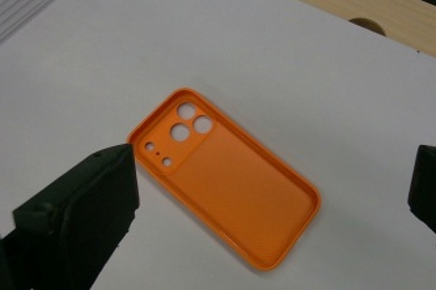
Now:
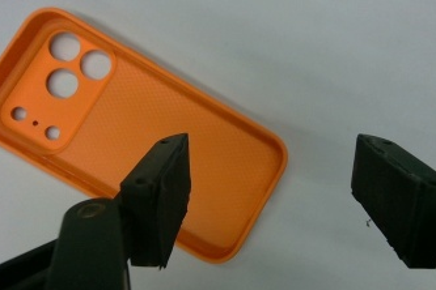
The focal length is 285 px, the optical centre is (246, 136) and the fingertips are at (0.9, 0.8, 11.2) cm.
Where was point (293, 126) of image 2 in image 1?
[326, 184]
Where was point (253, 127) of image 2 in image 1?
[299, 179]
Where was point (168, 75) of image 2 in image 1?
[248, 137]
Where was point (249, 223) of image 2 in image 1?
[287, 246]
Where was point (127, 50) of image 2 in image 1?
[225, 117]
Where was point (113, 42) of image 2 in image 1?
[217, 111]
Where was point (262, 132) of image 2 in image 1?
[304, 183]
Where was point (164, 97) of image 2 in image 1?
[241, 151]
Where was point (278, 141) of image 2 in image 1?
[315, 191]
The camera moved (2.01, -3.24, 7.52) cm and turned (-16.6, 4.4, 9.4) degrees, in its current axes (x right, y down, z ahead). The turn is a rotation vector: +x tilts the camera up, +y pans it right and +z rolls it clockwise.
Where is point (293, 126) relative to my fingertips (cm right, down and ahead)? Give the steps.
In image 1: (326, 184)
Lens distortion: small
Corrected for the turn = (326, 184) rotated by (16.6, -4.4, -9.4) degrees = (303, 89)
Parallax in y = 89 - 126 = -37 px
Pixels from centre = 89 - 136 = -47 px
Depth = (focal length * move down - pixels from centre * move ahead) / parallax = (285 * (-3.24) - (-47) * 7.52) / (-37) = (-923.4 - (-353.44)) / (-37) = -569.96 / (-37) = 15.4 cm
Right of the camera = (x - centre x) * depth / focal length = (293 - 246) * 15.4 / 285 = 2.5 cm
Down from the camera = (y - centre y) * depth / focal length = (126 - 136) * 15.4 / 285 = -0.5 cm
From the fingertips = (right, down, depth) - fingertips = (2.5, -0.5, 15.4) - (0.9, 0.8, 11.2) = (1.6, -1.3, 4.2) cm
Between the fingers? no
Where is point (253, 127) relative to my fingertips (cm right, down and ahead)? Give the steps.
In image 1: (299, 179)
Lens distortion: small
Corrected for the turn = (299, 179) rotated by (16.6, -4.4, -9.4) degrees = (276, 89)
Parallax in y = 89 - 127 = -38 px
Pixels from centre = 89 - 136 = -47 px
Depth = (focal length * move down - pixels from centre * move ahead) / parallax = (285 * (-3.24) - (-47) * 7.52) / (-38) = (-923.4 - (-353.44)) / (-38) = -569.96 / (-38) = 15.0 cm
Right of the camera = (x - centre x) * depth / focal length = (253 - 246) * 15.0 / 285 = 0.4 cm
Down from the camera = (y - centre y) * depth / focal length = (127 - 136) * 15.0 / 285 = -0.5 cm
From the fingertips = (right, down, depth) - fingertips = (0.4, -0.5, 15.0) - (0.9, 0.8, 11.2) = (-0.5, -1.3, 3.8) cm
Between the fingers? no
